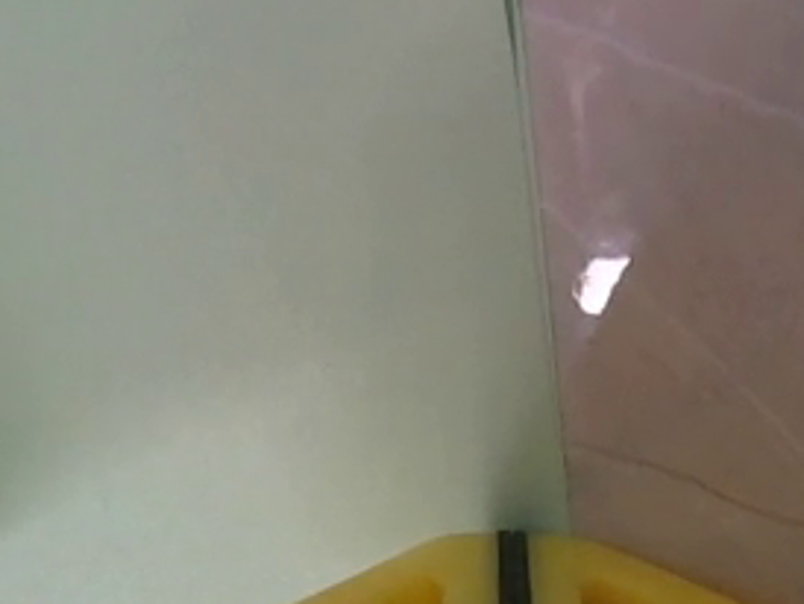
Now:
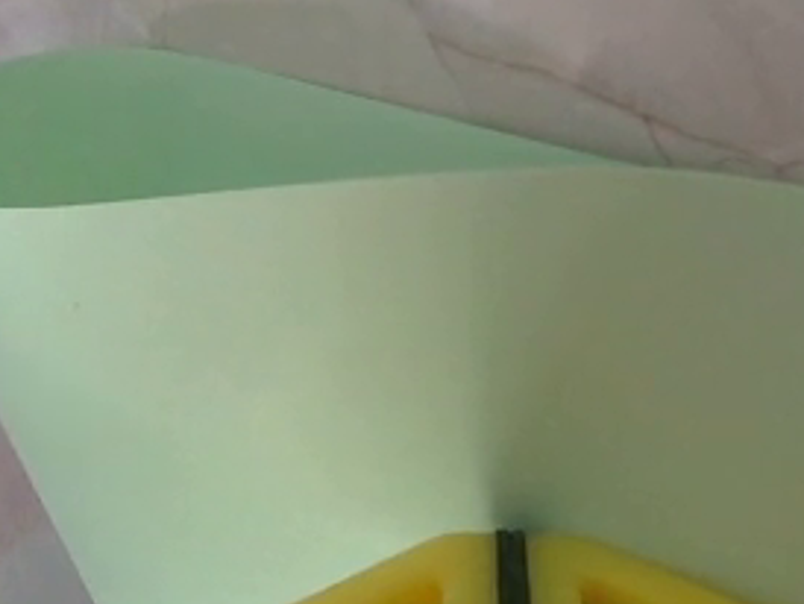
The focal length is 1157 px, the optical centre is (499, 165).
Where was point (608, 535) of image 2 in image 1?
moved
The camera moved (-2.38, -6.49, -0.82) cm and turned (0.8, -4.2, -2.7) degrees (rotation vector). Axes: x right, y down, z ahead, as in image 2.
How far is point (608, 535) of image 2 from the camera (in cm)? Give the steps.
Same point in image 1: it moved, so can't triangulate
Depth ≈ 8.3 cm
